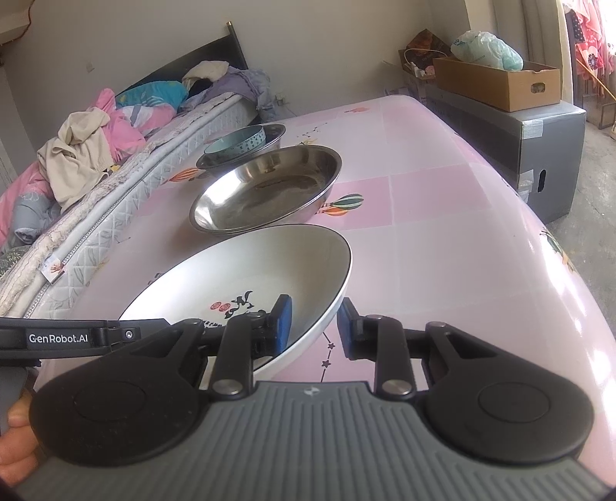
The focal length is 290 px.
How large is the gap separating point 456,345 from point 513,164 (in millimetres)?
809

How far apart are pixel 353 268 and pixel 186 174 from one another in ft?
1.61

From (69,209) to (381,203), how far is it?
36.14 inches

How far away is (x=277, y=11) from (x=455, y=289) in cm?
203.4

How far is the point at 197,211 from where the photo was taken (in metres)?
0.34

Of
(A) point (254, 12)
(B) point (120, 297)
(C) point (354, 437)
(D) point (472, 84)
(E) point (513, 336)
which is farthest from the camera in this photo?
(A) point (254, 12)

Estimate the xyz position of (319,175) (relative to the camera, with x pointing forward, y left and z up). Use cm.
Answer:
(36.6, -1.0, 7.8)

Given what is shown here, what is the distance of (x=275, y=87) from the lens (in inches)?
72.56

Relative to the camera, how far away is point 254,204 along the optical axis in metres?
0.38

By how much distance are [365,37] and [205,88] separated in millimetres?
1107

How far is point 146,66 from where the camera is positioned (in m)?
1.75

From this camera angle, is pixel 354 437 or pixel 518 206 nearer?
pixel 354 437

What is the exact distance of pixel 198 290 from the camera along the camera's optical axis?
0.679ft

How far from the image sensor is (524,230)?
210 mm

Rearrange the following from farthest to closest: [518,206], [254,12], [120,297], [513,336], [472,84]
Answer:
[254,12], [472,84], [120,297], [518,206], [513,336]

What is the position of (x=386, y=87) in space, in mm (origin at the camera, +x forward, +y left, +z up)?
(1735, -507, 1008)

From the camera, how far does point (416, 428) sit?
0.140ft

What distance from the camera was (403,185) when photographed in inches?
12.48

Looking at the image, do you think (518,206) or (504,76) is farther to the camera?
(504,76)

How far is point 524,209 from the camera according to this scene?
0.759 feet

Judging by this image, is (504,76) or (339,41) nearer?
(504,76)

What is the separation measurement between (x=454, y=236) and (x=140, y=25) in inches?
101.55

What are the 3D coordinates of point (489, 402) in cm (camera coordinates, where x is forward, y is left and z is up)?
(4.5, -3.7, -3.5)
